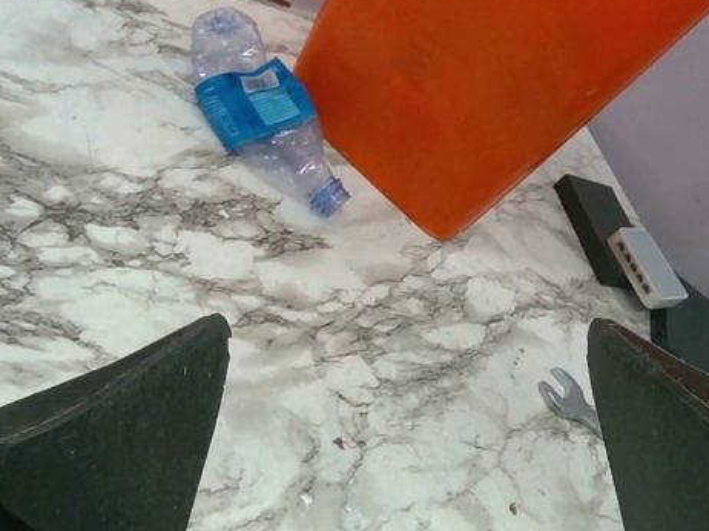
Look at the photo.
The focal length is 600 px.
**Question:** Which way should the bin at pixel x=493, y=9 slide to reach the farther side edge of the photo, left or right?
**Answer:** left

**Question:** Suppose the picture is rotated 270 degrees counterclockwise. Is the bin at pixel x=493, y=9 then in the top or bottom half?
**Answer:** bottom

